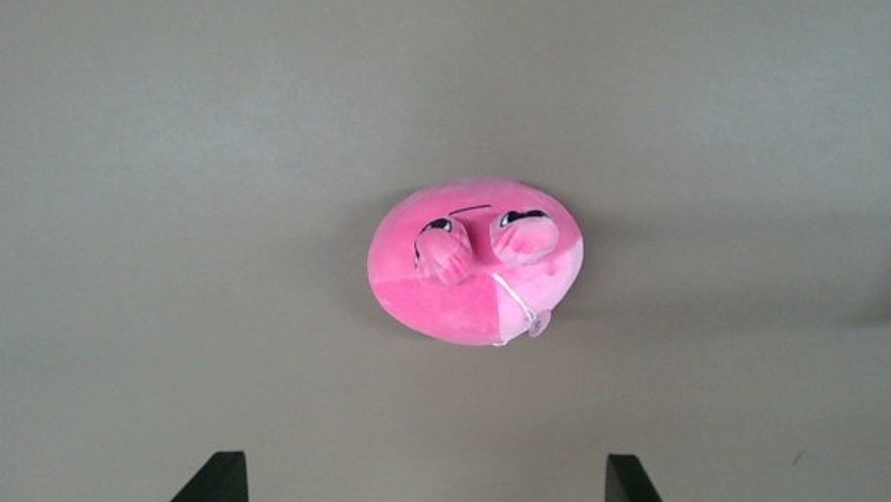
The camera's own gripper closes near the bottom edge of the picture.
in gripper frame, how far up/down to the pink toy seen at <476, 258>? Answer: Up: 37 mm.
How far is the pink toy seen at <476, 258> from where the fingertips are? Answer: 318 mm.
